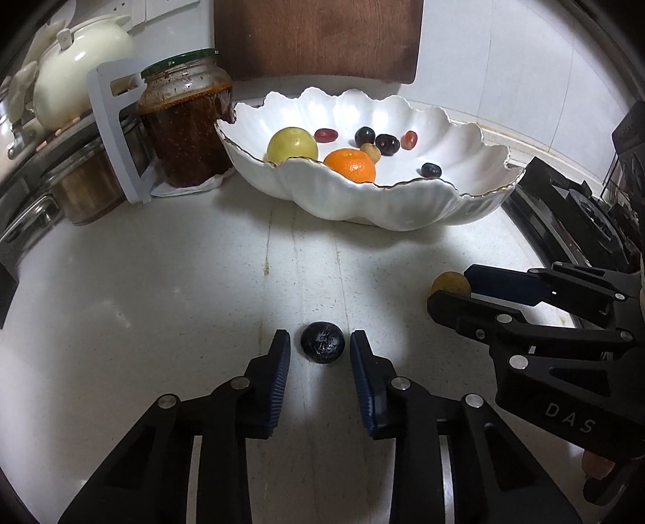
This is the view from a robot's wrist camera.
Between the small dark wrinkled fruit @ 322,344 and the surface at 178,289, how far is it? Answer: About 10.7 cm.
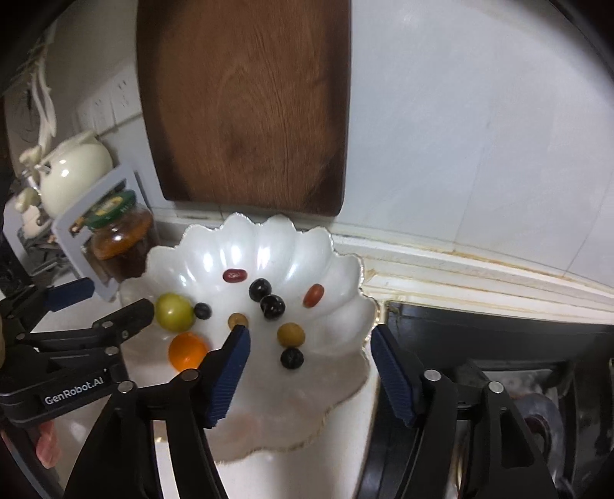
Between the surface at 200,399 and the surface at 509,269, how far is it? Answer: About 38.2 cm.
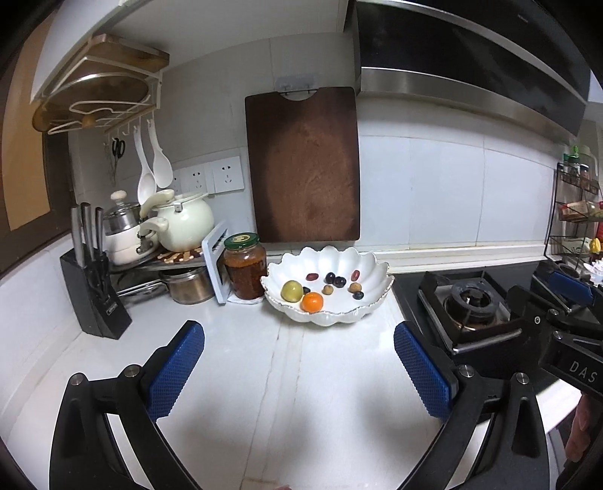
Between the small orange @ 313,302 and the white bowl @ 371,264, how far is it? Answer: About 19.0 cm.
